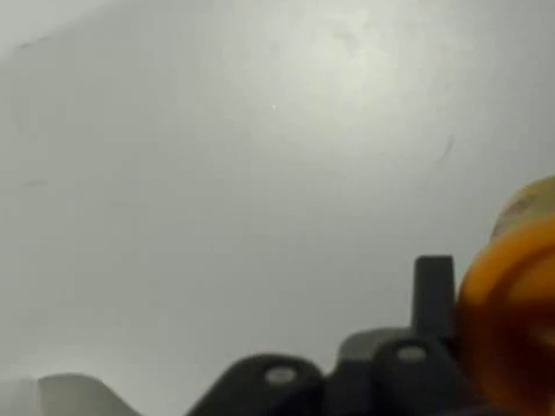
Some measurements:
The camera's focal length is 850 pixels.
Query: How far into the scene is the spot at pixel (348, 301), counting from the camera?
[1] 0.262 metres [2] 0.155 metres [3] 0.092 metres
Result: [1]
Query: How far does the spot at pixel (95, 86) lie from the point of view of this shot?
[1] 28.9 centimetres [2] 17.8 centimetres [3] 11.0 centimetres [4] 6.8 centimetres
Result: [1]
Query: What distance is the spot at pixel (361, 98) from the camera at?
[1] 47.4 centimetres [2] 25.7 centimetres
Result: [2]
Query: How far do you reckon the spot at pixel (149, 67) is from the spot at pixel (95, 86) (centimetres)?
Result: 2.0 centimetres
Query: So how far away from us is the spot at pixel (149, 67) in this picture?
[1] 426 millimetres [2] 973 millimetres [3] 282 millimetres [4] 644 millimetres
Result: [3]
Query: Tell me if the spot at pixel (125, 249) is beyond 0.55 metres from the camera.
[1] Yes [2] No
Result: [2]
